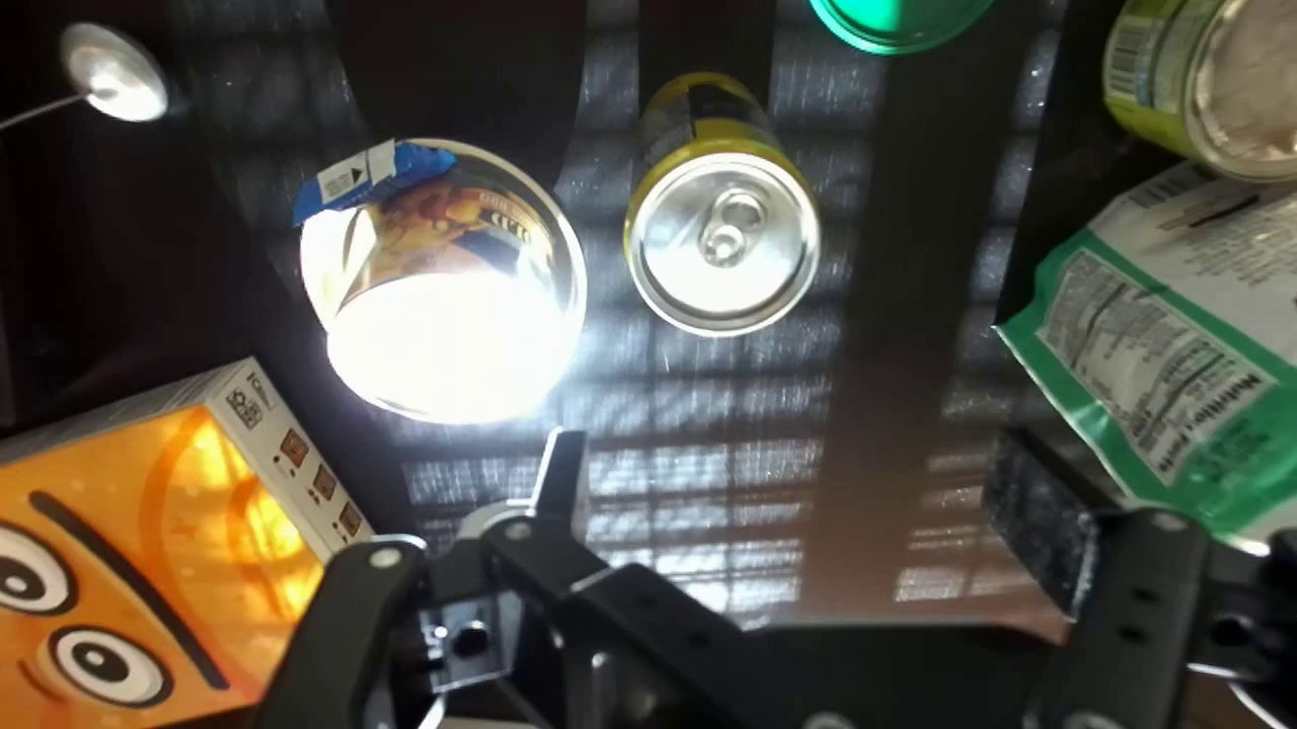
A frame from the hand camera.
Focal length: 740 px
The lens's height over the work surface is 33.5 centimeters.
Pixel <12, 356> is 3.3 centimeters above the work surface.
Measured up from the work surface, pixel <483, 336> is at 9.7 centimeters.
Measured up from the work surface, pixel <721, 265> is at 12.5 centimeters.
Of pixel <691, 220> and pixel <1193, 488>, pixel <691, 220> is lower.
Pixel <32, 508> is 5.3 centimeters above the work surface.
